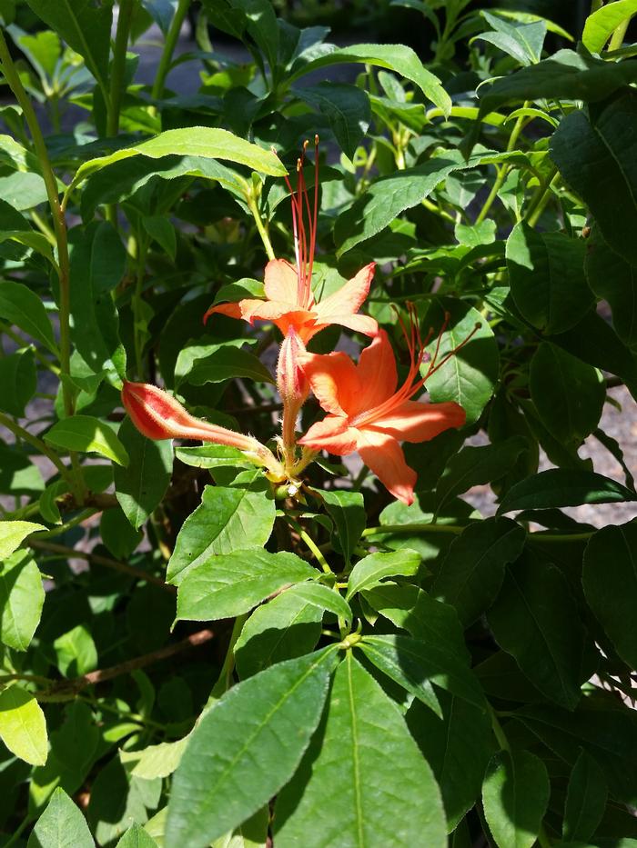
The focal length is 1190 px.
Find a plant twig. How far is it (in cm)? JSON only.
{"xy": [126, 665], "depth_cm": 42.6}
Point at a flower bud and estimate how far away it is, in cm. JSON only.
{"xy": [175, 419], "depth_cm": 34.1}
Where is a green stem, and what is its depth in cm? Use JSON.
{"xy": [462, 526], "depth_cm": 37.1}
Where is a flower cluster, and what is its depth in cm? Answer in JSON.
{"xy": [328, 374], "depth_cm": 33.3}
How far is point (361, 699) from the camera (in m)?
0.28
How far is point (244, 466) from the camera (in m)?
0.35
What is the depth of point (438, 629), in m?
0.31
